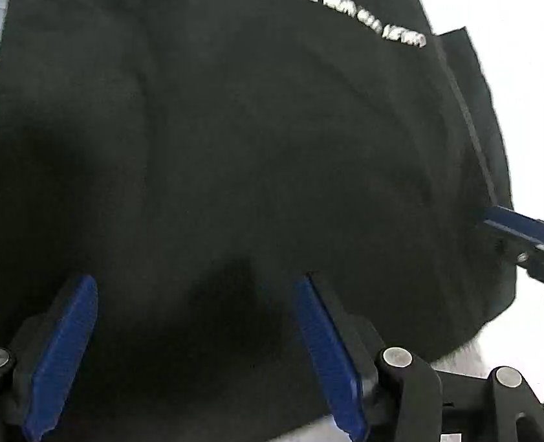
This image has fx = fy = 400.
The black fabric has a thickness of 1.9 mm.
Prompt: quick check: the point at <44, 193> or the point at <152, 114> closer to cam? Answer in a sentence.
Response: Depth-wise, of the point at <44, 193> and the point at <152, 114>, the nearer is the point at <44, 193>.

Prompt: How far away does the black garment @ <184, 132> sit from the point where this was shot? A rough figure will do. Answer in a sentence.
Response: In this image, the depth of the black garment @ <184, 132> is roughly 17 centimeters.

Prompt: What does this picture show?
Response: A large piece of black fabric with a shiny beaded trim at the top lies on a white surface, with dark and blue gripper fingers at the edges of the view.

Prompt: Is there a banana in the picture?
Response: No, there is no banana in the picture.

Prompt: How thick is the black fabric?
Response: 1.9 mm

